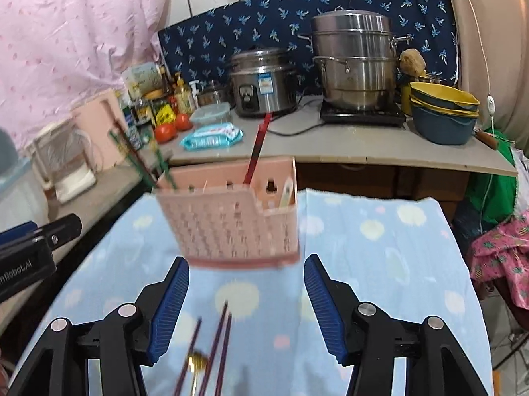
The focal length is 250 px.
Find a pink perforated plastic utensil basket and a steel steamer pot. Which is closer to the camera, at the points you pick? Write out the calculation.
Pink perforated plastic utensil basket: at (224, 222), depth ≈ 32.3 cm
Steel steamer pot: at (354, 43), depth ≈ 55.4 cm
Compare the depths: 32.3 < 55.4
Closer: pink perforated plastic utensil basket
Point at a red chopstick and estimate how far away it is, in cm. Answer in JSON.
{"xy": [184, 370], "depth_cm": 23.8}
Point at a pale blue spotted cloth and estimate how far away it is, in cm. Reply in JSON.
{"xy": [396, 251], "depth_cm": 33.1}
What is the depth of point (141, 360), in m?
0.06
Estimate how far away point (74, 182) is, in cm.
61.2
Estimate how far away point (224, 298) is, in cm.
32.6
